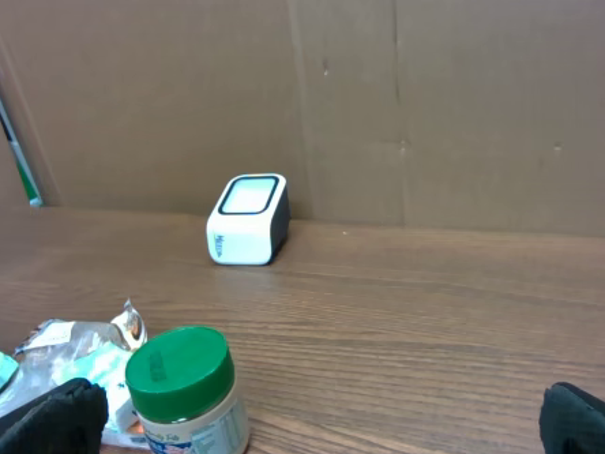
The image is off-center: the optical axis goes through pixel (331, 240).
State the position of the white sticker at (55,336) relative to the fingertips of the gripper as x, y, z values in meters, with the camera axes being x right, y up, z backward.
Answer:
(-0.254, -0.053, -0.308)
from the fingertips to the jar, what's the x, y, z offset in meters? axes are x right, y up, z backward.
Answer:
(-0.089, -0.050, -0.167)
